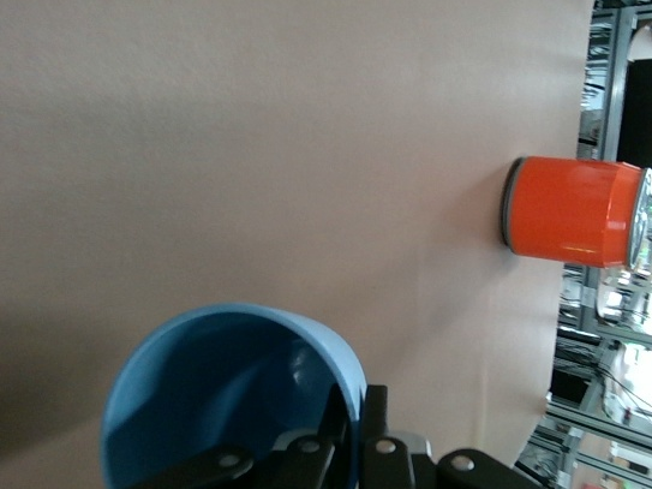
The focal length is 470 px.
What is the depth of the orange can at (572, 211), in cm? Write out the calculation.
Actual size: about 21.9 cm
Opposite edges: (502, 206), (646, 218)
Size in pixels = sqrt((646 - 502)^2 + (218 - 206)^2) = 144 px
Distance from the camera = focal length * actual size / size in pixels = 470 * 21.9 / 144 = 71.5 cm
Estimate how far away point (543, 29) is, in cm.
83.6
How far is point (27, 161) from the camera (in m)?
0.23
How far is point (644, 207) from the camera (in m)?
0.71
